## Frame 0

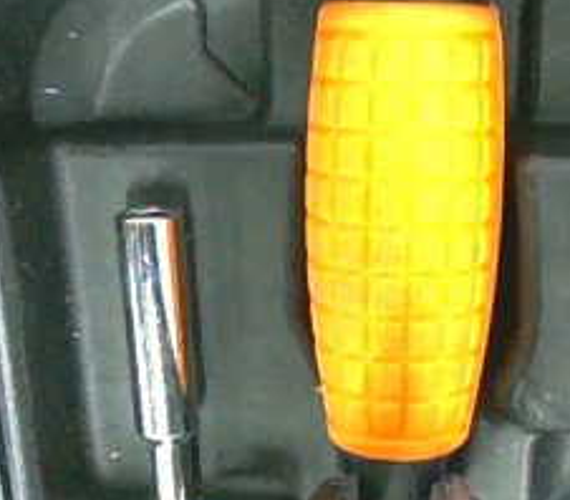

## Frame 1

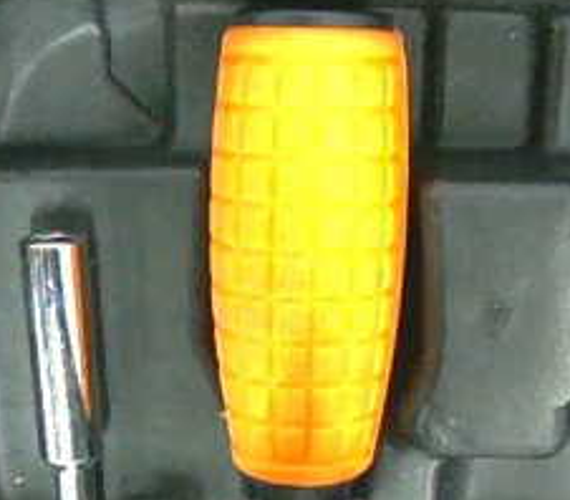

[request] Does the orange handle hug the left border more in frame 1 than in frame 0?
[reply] yes
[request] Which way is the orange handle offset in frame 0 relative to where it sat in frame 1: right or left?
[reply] right
